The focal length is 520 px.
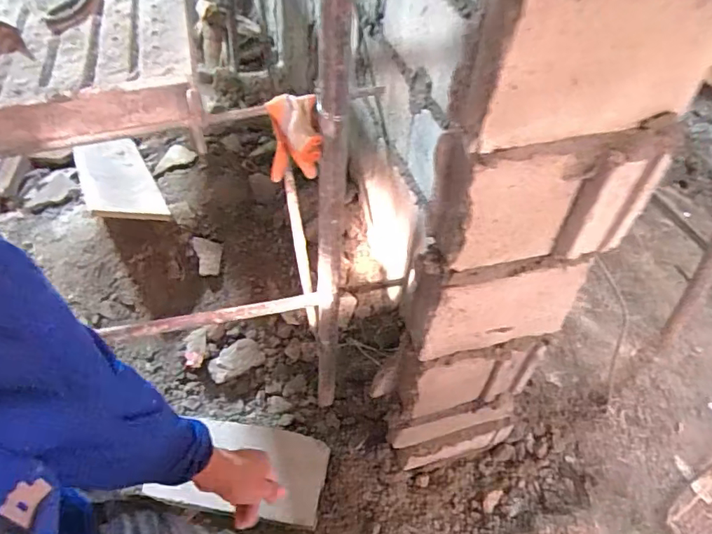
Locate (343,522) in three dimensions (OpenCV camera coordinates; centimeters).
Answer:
(-3.0, 62.0, 127.0)

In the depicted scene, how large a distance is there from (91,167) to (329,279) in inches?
39.78

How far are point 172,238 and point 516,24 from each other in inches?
49.78

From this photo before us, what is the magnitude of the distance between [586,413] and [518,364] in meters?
0.517

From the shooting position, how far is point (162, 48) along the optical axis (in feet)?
2.540

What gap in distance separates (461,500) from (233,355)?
0.695m

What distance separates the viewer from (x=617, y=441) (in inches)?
54.03

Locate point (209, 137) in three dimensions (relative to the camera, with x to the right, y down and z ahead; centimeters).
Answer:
(-55.2, -48.9, 197.9)

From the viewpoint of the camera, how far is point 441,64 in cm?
104.6

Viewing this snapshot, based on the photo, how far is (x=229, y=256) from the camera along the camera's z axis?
160.0 cm

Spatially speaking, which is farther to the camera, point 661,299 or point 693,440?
point 661,299

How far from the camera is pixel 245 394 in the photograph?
1437mm

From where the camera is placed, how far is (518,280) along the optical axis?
0.831 meters

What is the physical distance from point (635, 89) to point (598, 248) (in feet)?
0.866

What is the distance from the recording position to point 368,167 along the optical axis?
1.573m

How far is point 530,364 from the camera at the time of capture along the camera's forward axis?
3.492 feet

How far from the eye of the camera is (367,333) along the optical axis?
1499 millimetres

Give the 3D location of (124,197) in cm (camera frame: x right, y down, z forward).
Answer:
(-68.8, -20.7, 155.5)

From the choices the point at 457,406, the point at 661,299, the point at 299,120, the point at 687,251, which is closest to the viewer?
the point at 299,120

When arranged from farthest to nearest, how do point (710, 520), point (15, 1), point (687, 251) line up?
point (687, 251), point (710, 520), point (15, 1)

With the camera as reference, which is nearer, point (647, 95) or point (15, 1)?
point (647, 95)

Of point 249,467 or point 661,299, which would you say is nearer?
point 249,467

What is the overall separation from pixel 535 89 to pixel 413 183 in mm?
713
